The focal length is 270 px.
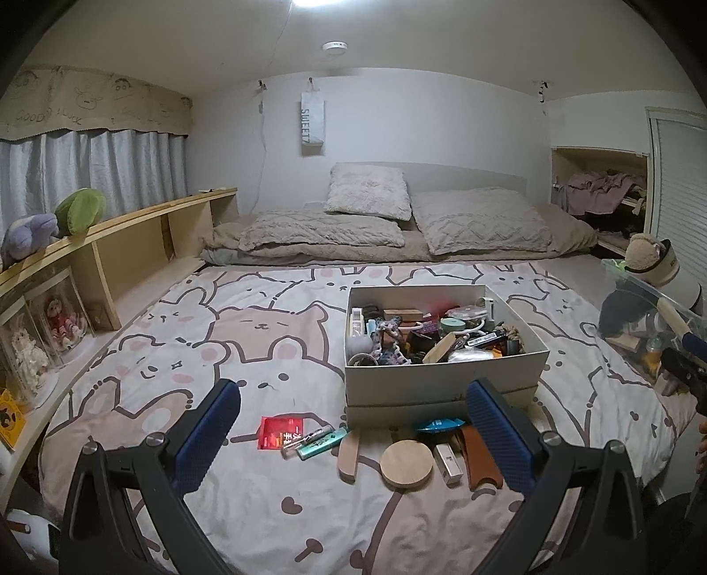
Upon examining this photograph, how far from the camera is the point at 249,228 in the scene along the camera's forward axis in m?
1.04

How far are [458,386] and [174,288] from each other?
881mm

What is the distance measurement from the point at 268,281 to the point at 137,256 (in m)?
0.62

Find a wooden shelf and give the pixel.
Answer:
(111, 248)

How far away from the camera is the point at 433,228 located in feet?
3.59

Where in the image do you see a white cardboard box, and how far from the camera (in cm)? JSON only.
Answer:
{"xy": [442, 376], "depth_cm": 32.9}

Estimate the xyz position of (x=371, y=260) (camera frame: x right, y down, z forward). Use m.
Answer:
(0.083, -0.167, 1.054)

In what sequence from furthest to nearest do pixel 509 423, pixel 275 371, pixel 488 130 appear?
pixel 488 130 > pixel 275 371 > pixel 509 423

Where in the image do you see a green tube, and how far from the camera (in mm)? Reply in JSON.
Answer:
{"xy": [321, 443], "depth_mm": 337}

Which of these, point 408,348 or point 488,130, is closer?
point 408,348

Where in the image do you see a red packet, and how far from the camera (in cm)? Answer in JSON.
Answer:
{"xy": [281, 438], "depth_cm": 34.5}

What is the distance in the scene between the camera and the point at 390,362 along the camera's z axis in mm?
376

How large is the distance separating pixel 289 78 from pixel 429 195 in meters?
0.99

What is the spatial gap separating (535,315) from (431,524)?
61.9 centimetres

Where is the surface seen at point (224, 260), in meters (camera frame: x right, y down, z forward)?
(-0.521, -0.175, 1.024)

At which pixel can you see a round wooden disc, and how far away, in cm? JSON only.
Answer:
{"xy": [407, 462], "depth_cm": 28.8}

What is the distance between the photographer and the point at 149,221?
0.91m

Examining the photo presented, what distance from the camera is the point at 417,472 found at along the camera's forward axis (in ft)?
0.90

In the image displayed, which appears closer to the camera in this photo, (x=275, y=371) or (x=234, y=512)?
(x=234, y=512)

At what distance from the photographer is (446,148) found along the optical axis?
124.9 centimetres

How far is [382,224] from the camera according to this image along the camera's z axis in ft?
3.66

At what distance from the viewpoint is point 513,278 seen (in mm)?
853
